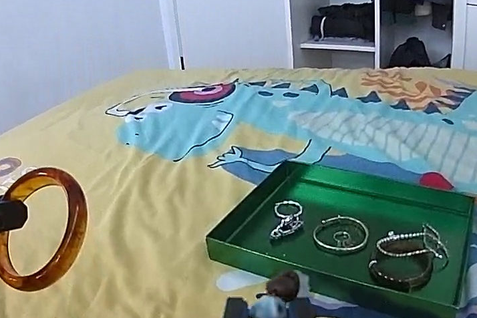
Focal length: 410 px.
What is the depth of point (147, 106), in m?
1.066
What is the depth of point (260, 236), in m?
0.536
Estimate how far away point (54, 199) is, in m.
0.663
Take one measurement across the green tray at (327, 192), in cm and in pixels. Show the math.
Real span ≈ 31.1 cm
Edges: (228, 214), (466, 263)
Span in pixels = √((466 − 228)² + (263 − 214)²) = 243 px
